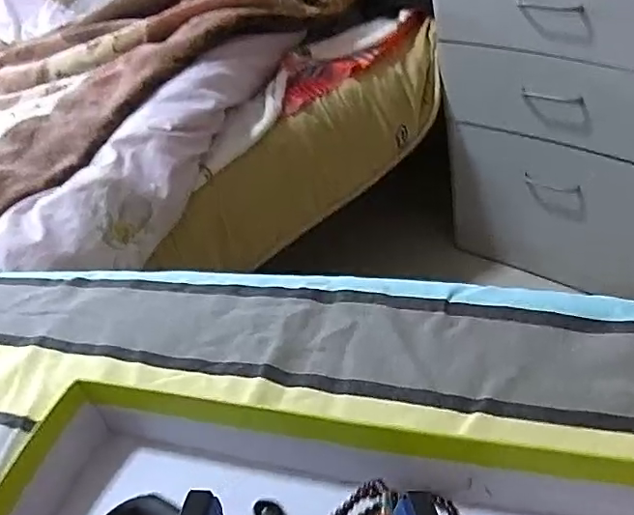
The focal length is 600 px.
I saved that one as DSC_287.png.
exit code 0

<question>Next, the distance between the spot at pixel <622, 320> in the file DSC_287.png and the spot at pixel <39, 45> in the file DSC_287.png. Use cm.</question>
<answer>136</answer>
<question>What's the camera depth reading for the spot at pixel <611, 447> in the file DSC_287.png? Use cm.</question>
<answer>19</answer>
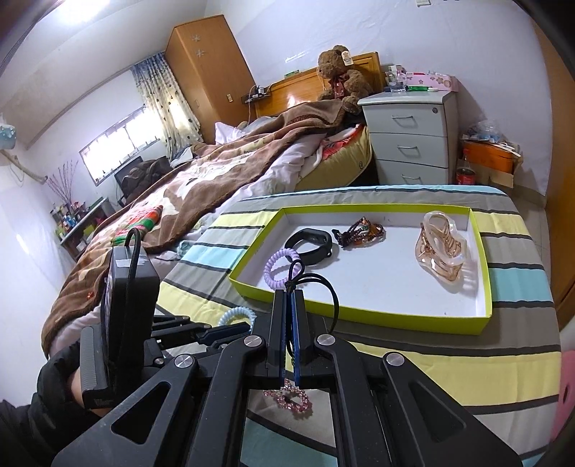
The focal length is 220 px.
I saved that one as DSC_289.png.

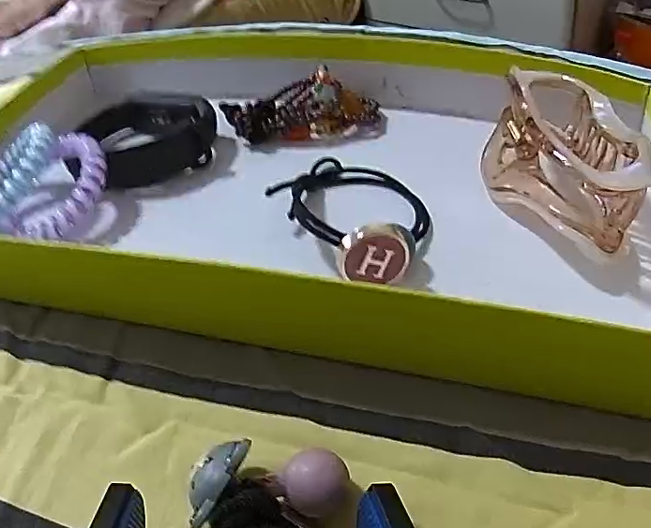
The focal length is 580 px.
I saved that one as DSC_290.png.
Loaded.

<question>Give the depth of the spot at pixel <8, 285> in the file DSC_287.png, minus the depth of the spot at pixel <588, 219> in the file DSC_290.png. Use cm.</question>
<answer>19</answer>
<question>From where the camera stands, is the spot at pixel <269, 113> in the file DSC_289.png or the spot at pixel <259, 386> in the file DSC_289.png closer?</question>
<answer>spot at pixel <259, 386> in the file DSC_289.png</answer>
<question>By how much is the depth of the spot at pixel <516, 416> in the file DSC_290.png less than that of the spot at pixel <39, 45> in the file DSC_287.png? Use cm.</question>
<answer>108</answer>
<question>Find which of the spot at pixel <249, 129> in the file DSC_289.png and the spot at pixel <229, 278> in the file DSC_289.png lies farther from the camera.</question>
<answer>spot at pixel <249, 129> in the file DSC_289.png</answer>
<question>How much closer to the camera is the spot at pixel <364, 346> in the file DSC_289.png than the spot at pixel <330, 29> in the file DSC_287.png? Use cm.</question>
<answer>75</answer>
